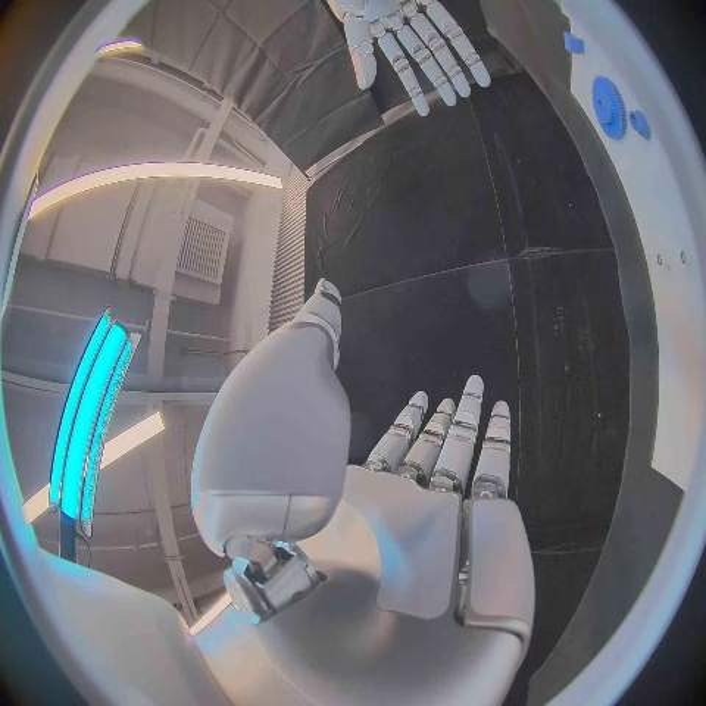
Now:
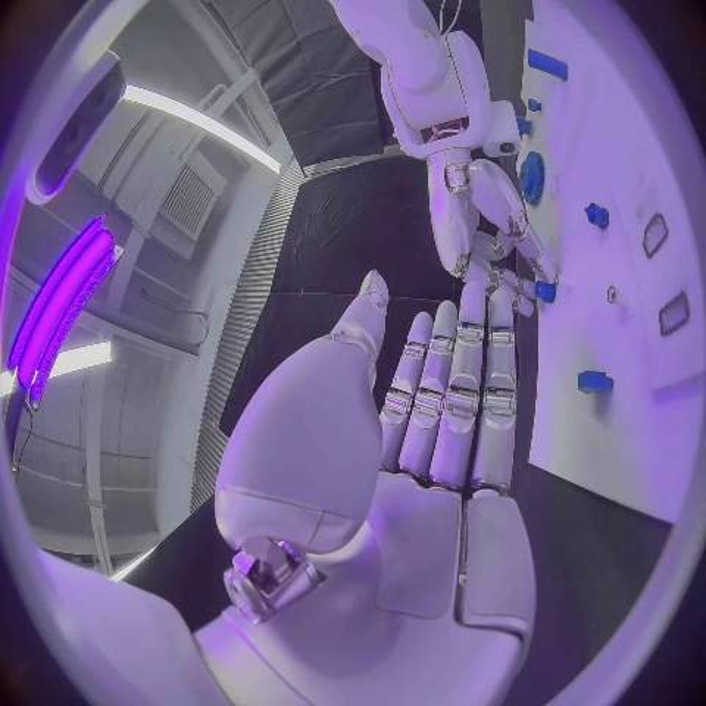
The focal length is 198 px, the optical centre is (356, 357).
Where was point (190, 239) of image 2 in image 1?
[214, 284]
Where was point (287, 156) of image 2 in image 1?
[286, 167]
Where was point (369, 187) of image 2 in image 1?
[380, 162]
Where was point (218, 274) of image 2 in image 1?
[249, 307]
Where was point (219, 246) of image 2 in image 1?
[244, 280]
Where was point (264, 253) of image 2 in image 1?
[288, 272]
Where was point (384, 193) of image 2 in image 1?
[398, 162]
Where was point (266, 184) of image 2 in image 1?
[273, 203]
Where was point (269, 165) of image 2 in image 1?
[270, 184]
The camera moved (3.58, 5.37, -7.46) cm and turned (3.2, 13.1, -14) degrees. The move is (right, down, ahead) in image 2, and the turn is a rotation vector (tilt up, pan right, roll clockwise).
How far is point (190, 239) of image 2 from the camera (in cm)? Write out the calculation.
In image 1: (214, 284)
Lens distortion: too large to triangulate
Depth by eye ≈ 141.0 cm
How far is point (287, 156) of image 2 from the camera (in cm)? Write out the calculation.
In image 1: (286, 167)
Lens distortion: too large to triangulate
Depth by eye ≈ 156.9 cm
